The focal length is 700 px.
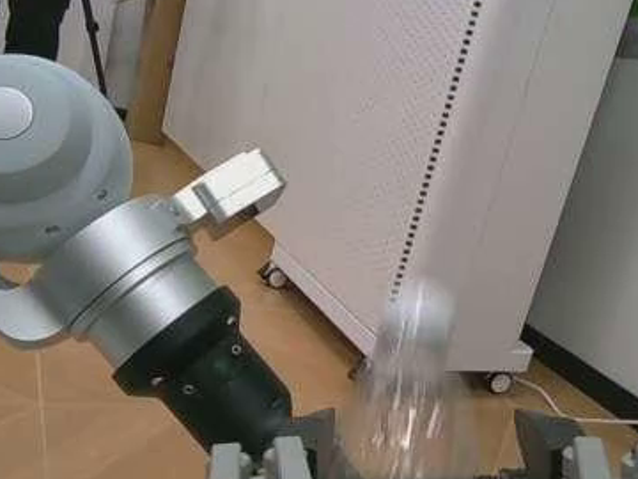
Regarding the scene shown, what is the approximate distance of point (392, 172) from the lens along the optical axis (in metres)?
1.171

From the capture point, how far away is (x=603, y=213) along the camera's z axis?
4.648ft

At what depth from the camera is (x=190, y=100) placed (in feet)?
8.660

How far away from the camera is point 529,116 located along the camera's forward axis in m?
1.094

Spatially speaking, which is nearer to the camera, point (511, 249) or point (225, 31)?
point (511, 249)

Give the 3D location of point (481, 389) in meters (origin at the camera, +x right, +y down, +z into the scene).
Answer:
(0.311, 0.287, 1.289)

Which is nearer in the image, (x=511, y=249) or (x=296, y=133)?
(x=511, y=249)

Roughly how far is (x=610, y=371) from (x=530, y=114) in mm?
591

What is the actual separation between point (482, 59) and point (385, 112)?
23.4cm

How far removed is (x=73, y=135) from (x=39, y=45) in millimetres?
2247

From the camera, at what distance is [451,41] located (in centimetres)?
106.5

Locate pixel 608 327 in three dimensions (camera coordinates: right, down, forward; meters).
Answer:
(0.598, 0.181, 1.366)

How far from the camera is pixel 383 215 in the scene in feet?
3.885

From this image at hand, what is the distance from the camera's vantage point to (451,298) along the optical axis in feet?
3.758

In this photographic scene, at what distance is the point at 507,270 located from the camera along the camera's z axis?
1.178 m

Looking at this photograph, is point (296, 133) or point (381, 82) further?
point (296, 133)

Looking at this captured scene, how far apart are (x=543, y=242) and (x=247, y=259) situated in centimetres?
79.9
